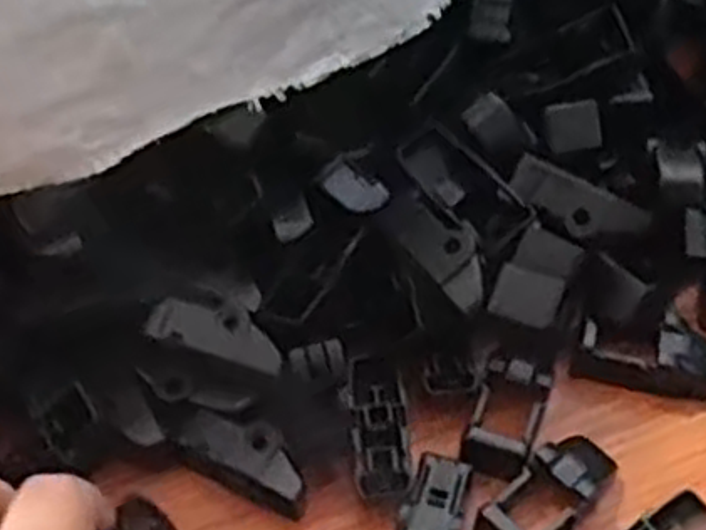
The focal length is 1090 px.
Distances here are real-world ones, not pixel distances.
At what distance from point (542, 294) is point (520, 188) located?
5.0cm

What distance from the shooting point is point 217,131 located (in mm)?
322

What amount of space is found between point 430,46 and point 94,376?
16.9 cm

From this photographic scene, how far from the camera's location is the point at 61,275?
1.148 feet

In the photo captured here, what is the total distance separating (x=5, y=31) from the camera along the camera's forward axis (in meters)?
0.285

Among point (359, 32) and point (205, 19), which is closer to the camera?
point (205, 19)

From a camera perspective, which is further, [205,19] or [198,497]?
[198,497]

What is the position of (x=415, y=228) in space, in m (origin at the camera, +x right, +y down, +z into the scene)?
(0.020, -0.012, 0.355)

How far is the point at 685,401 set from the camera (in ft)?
1.179

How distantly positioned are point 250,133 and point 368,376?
8.5 centimetres

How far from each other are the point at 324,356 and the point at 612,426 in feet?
0.326

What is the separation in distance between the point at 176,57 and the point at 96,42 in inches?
0.91

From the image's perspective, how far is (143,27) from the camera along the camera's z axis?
0.296 meters

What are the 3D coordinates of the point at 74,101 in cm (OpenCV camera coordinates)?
(-7.5, -4.4, 29.9)

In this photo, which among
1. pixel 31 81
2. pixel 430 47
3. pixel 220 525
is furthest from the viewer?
pixel 430 47

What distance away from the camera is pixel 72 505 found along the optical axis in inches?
10.82

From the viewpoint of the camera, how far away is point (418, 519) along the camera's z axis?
1.044 feet

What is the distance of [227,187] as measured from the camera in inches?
12.93

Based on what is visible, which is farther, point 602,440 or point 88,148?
point 602,440

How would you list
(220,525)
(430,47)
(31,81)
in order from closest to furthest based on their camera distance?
(31,81)
(220,525)
(430,47)

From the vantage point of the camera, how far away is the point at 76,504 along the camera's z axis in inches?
10.90

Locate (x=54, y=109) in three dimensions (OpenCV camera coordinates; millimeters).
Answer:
(-80, -41, 298)

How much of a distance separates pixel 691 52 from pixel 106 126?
244mm
